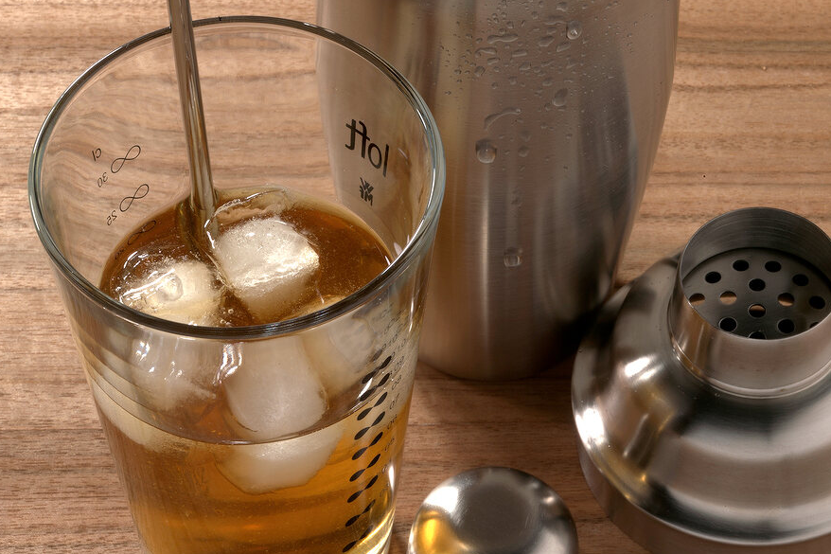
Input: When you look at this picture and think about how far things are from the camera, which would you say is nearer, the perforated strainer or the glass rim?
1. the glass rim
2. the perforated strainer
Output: 1. the glass rim
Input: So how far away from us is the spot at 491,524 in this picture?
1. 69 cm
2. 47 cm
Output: 2. 47 cm
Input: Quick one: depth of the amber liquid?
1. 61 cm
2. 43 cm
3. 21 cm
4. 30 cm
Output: 2. 43 cm
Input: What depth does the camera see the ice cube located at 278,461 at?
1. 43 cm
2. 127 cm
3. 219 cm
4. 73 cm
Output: 1. 43 cm
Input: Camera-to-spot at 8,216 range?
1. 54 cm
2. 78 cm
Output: 1. 54 cm
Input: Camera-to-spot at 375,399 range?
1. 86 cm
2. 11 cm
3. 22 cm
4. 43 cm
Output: 4. 43 cm
